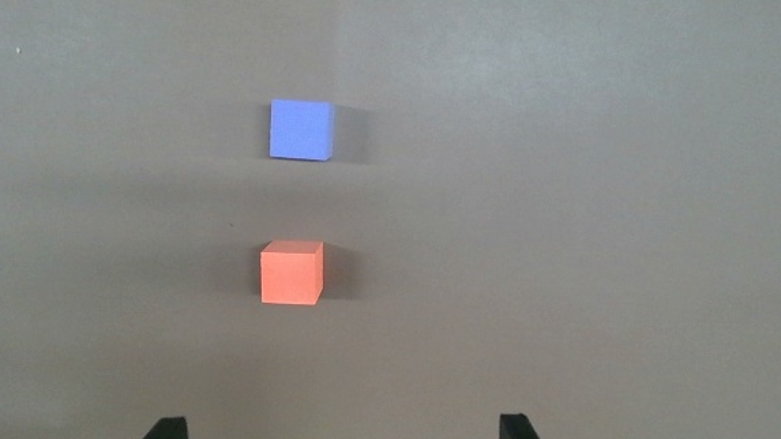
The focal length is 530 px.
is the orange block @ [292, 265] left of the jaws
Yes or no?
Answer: yes
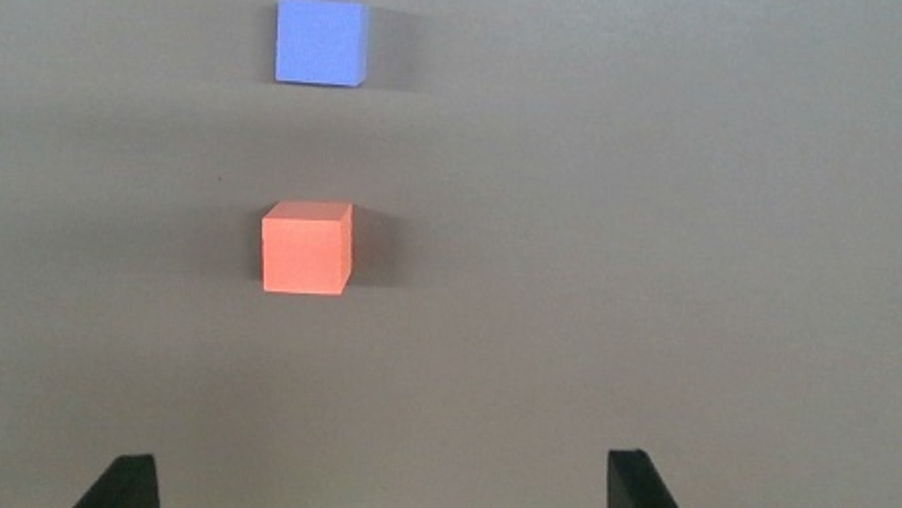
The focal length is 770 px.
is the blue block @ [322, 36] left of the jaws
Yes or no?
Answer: yes
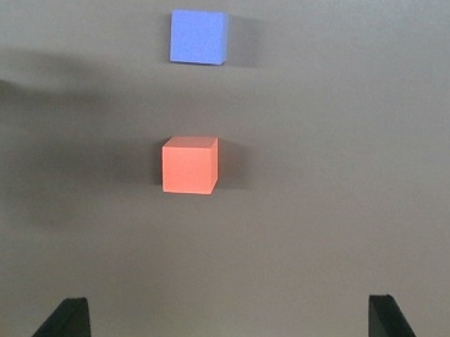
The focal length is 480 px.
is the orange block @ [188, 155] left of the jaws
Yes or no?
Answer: yes
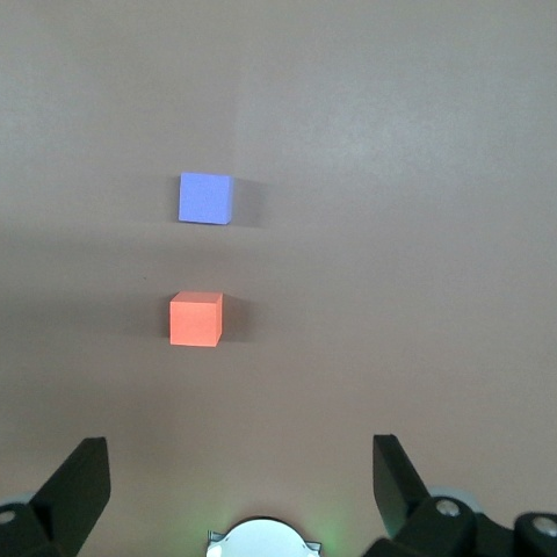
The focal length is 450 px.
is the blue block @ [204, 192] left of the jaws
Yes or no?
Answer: yes
